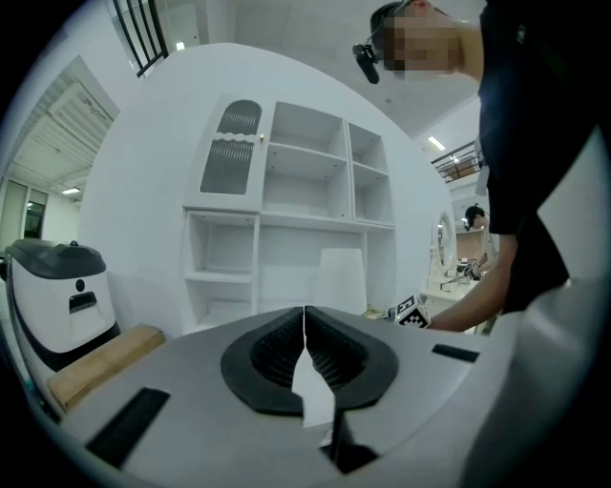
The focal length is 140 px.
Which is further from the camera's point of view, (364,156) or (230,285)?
(364,156)

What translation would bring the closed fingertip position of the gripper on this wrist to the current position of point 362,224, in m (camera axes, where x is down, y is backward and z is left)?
(-0.141, -0.576, -0.275)

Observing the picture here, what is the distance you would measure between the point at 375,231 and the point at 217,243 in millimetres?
909

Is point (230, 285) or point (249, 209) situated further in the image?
point (230, 285)

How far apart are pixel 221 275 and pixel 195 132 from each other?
0.944 meters

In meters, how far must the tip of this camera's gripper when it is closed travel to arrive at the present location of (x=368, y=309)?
0.888

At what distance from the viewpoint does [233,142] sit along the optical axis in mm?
506

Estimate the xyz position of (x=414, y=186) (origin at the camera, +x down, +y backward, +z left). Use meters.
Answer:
(-0.589, -1.247, -1.151)

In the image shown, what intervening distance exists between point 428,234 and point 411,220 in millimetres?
339

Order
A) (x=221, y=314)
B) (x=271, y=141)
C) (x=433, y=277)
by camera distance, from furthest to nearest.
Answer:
(x=433, y=277) → (x=271, y=141) → (x=221, y=314)

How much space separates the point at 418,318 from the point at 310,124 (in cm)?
104.9

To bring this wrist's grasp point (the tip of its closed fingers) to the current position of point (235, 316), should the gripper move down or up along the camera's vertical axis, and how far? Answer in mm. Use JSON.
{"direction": "down", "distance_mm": 331}

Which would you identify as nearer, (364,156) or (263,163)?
(263,163)

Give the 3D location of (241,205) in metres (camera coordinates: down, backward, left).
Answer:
(-0.138, -0.504, 0.241)

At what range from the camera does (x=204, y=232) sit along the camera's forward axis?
614mm

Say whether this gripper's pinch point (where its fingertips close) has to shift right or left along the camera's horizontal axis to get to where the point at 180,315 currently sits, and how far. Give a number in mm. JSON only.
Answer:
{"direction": "left", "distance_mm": 491}

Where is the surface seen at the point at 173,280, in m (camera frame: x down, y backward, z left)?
(0.209, -0.601, 0.712)

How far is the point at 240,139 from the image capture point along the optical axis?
51.3 centimetres

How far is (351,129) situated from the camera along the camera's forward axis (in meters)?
0.764

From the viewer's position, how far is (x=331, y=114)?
662mm

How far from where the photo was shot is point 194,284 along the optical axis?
1.663 ft

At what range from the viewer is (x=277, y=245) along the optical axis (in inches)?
31.81

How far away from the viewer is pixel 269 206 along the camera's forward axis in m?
0.798

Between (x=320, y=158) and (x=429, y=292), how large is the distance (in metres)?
1.478

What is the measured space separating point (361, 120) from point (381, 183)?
0.867 metres

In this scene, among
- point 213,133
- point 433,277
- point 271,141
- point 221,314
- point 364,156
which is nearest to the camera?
point 213,133

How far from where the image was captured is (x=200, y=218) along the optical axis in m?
0.534
